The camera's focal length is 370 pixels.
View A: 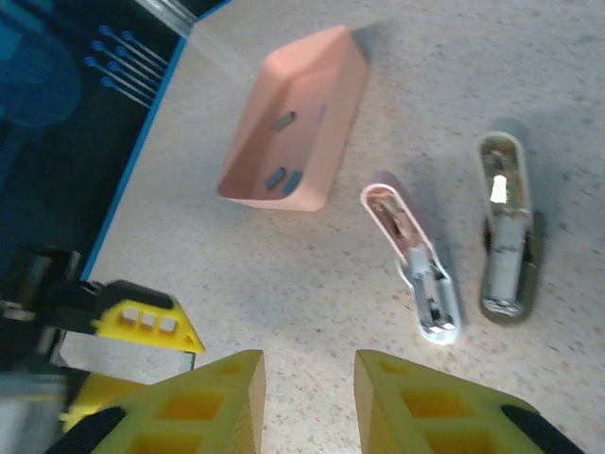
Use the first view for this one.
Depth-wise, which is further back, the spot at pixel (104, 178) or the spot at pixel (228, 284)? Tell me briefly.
I'd go with the spot at pixel (104, 178).
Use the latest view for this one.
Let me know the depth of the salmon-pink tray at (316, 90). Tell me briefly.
0.405m or so.
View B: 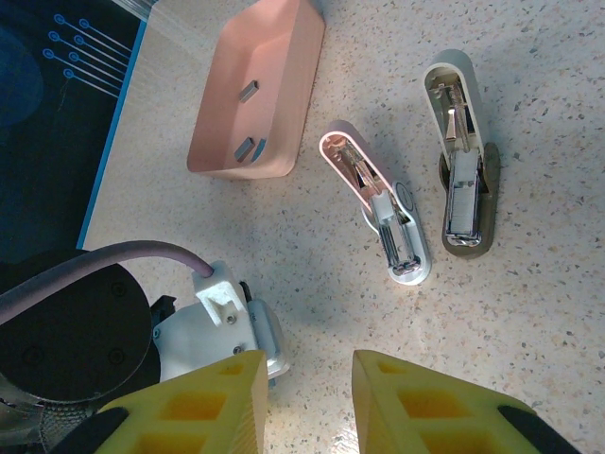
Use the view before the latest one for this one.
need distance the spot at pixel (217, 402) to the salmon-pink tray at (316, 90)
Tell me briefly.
Roughly 0.386m in a straight line.
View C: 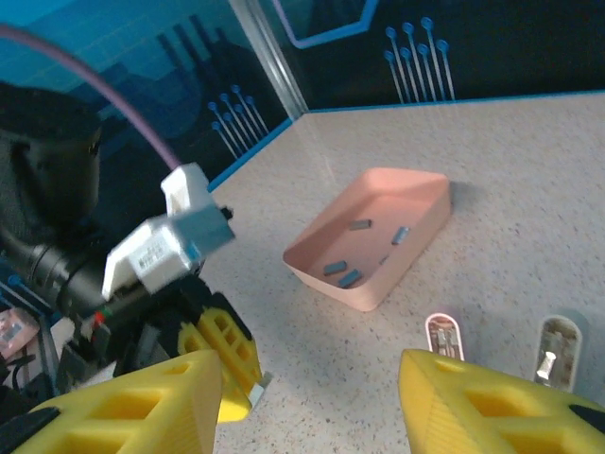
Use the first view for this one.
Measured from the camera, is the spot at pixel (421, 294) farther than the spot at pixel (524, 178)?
yes
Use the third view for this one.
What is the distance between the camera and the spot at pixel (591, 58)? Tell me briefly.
The spot at pixel (591, 58) sits about 0.478m away.
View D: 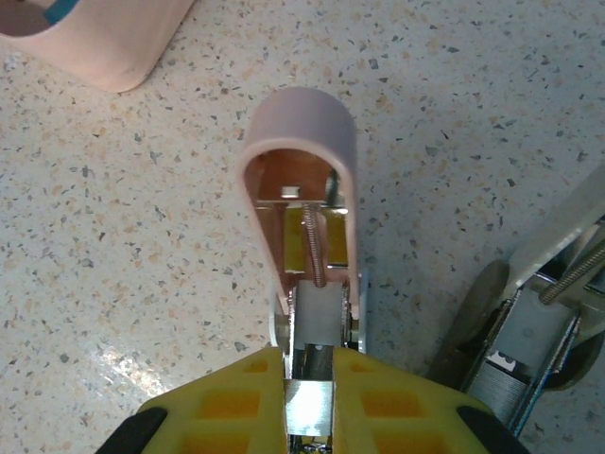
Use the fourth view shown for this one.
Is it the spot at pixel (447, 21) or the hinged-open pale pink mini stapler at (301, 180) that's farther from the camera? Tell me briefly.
The spot at pixel (447, 21) is deeper.
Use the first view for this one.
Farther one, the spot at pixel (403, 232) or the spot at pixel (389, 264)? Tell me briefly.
I think the spot at pixel (389, 264).
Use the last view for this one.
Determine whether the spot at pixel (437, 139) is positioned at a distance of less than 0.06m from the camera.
no
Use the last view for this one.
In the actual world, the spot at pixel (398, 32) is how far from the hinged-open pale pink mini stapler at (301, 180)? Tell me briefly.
It's about 0.100m.
